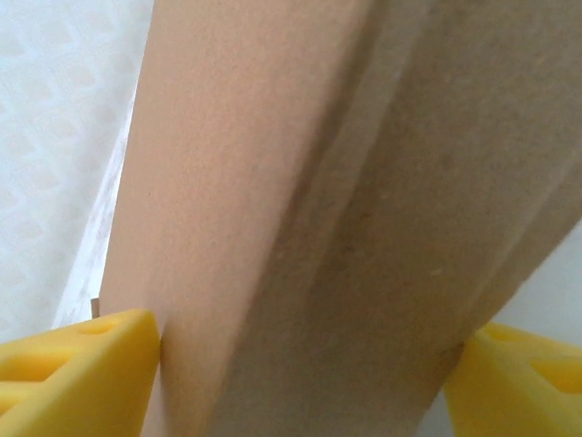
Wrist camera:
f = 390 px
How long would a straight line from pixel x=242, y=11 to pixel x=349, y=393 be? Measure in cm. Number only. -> 7.5
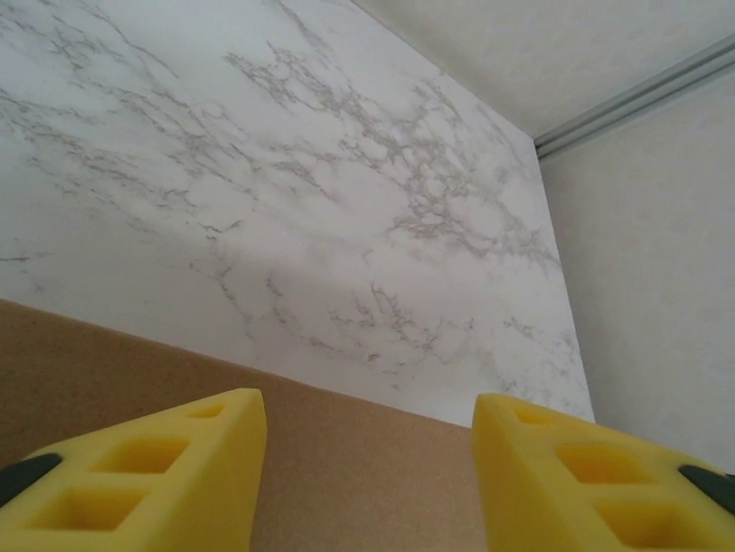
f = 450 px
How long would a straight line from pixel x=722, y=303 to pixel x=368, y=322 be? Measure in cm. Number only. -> 51.2
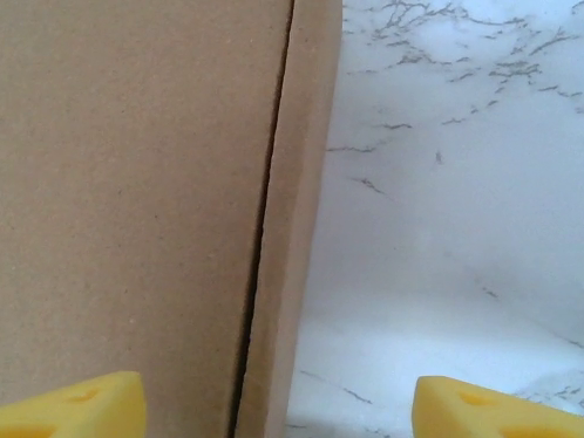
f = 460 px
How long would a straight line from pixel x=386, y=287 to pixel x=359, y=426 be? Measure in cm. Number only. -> 4.7
